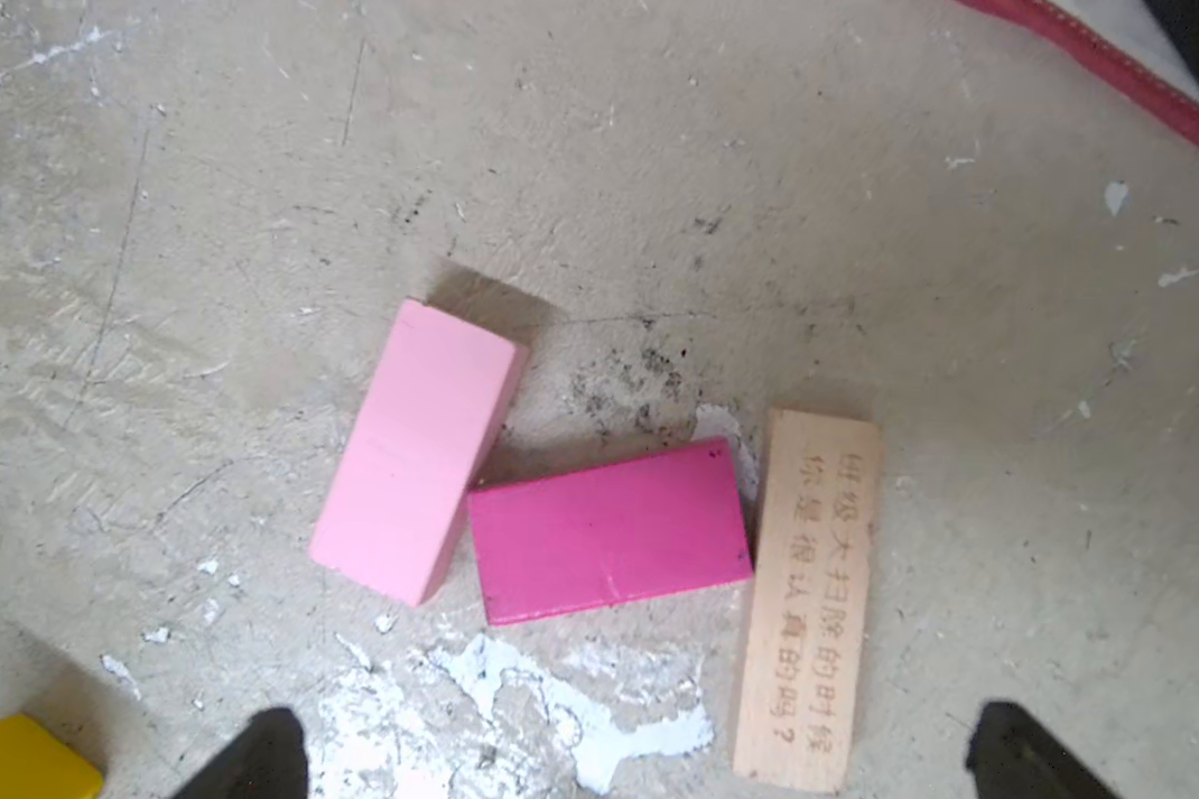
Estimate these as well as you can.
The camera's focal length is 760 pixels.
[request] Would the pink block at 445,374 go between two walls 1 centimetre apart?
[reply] No.
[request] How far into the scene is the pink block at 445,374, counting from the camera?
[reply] 0.172 metres.
